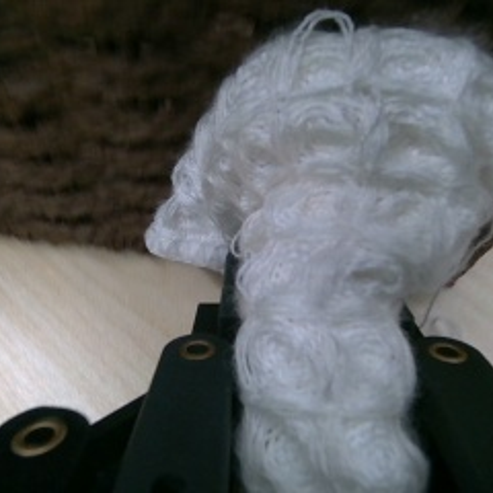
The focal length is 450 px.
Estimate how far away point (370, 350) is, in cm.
6.5
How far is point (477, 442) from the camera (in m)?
0.053
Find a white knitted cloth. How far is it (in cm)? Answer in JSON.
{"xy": [344, 165], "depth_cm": 6.4}
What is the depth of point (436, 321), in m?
0.127
